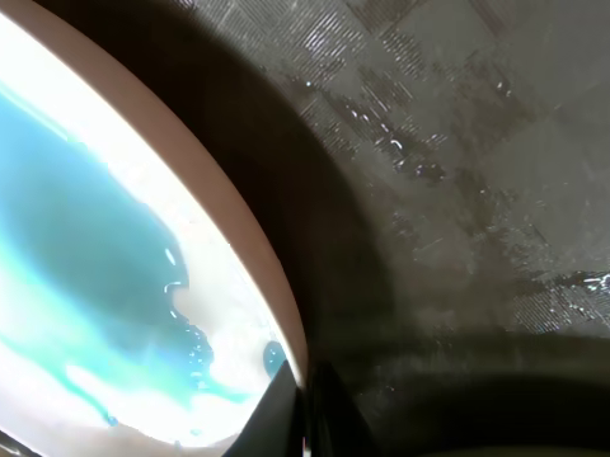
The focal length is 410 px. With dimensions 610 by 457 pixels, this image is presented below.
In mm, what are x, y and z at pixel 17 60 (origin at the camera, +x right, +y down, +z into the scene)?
(-59, -34, 84)

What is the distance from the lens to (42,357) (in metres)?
0.15

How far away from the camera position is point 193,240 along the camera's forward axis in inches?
3.64

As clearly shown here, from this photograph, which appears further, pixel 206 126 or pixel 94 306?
pixel 94 306

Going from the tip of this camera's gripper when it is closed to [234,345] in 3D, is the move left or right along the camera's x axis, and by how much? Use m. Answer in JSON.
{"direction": "left", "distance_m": 0.019}

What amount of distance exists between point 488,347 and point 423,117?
1.98 inches

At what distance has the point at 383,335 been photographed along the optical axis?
0.09m

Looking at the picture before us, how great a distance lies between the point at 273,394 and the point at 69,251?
76mm

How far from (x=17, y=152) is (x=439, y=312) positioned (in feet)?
0.35

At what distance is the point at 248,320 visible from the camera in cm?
10.0

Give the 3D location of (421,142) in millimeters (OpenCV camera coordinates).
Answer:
(19, -14, 67)

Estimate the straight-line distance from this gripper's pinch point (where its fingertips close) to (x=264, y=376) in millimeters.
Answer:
18

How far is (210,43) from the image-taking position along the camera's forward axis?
0.07 metres

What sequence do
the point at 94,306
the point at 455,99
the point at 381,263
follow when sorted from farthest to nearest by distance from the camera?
the point at 94,306
the point at 381,263
the point at 455,99

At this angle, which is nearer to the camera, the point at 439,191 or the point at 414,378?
the point at 439,191

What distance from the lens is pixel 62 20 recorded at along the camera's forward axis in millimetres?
75

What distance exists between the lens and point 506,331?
0.08 meters

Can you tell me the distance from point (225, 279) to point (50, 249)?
59 mm

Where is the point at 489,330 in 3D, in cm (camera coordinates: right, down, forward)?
(3.7, 2.1, 8.2)

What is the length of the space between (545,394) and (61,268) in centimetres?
12.9

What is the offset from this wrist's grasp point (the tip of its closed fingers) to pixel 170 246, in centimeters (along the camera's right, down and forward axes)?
(-3.2, -3.0, 0.2)

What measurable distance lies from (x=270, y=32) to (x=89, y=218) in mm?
68

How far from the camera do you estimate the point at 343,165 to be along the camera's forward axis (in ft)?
0.24

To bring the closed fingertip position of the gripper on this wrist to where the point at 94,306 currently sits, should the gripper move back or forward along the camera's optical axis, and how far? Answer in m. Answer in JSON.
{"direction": "forward", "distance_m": 0.030}

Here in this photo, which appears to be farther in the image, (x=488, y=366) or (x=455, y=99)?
(x=488, y=366)

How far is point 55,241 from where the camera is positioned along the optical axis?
0.378 feet

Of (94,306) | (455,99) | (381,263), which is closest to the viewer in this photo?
(455,99)
